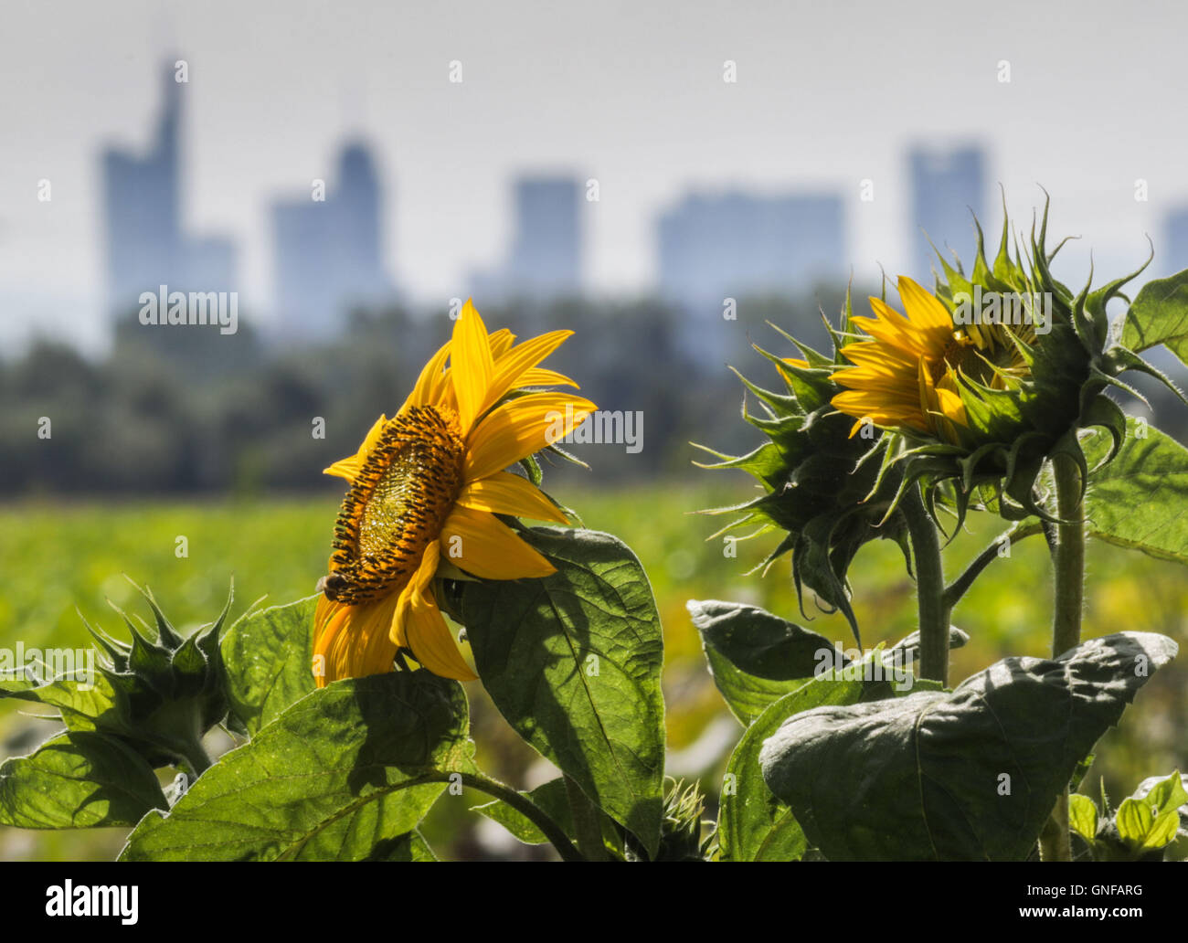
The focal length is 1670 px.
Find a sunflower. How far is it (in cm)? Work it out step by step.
Pixel: (439, 500)
Opposite edges: (321, 685), (549, 333)
Apparent size = √((549 − 321)² + (685 − 333)²) = 419 px
Physical size ≈ 17.9 cm
Distance from the camera = focal length × physical size / apparent size = 1670 × 17.9 / 419 = 71.3 cm
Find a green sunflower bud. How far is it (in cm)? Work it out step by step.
Pixel: (814, 476)
Opposite edges: (790, 336), (859, 642)
Apparent size = √((859 − 790)² + (642 − 336)²) = 314 px
Physical size ≈ 13.4 cm
Distance from the camera = focal length × physical size / apparent size = 1670 × 13.4 / 314 = 71.3 cm
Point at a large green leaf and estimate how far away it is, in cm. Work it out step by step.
Pixel: (957, 757)
Opposite edges: (792, 810), (1174, 653)
Apparent size = √((1174 − 792)² + (810 − 653)²) = 413 px
Physical size ≈ 15.0 cm
Distance from the camera = focal length × physical size / apparent size = 1670 × 15.0 / 413 = 60.7 cm
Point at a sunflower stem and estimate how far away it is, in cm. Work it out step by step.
Pixel: (1065, 618)
Opposite edges: (1057, 860), (1068, 458)
Apparent size = √((1068 − 1057)² + (860 − 458)²) = 402 px
Physical size ≈ 17.2 cm
Distance from the camera = focal length × physical size / apparent size = 1670 × 17.2 / 402 = 71.5 cm
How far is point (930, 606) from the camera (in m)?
0.714
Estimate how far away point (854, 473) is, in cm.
70.7
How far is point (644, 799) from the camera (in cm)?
64.4
